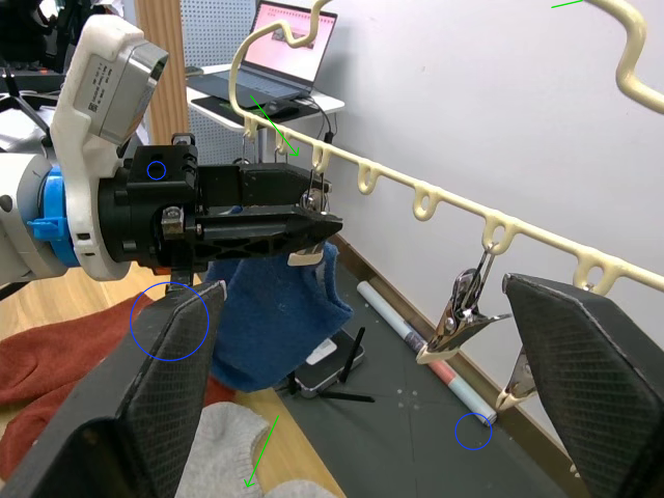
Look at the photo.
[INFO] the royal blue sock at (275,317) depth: 288 mm
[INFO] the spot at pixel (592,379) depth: 72 mm
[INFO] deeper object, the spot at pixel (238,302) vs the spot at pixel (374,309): the spot at pixel (374,309)
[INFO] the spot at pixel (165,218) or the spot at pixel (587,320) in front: the spot at pixel (587,320)
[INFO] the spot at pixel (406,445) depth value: 984 mm
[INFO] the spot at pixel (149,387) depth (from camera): 64 mm
